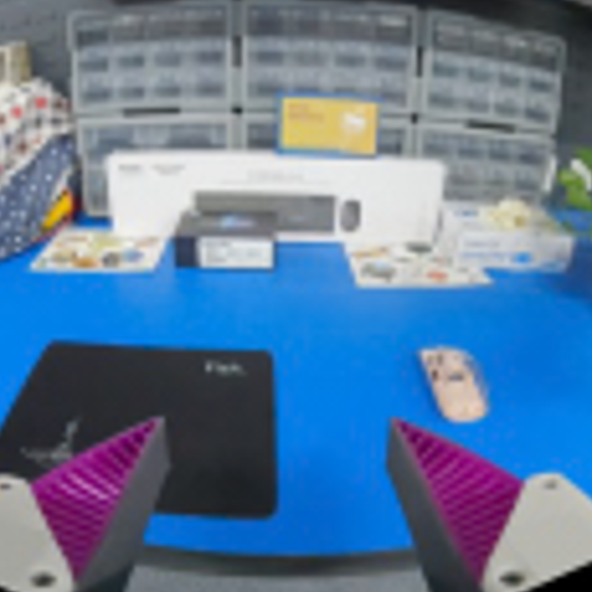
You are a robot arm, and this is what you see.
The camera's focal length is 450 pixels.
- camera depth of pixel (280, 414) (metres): 0.413
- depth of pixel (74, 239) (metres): 0.708
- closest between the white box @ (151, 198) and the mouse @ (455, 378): mouse
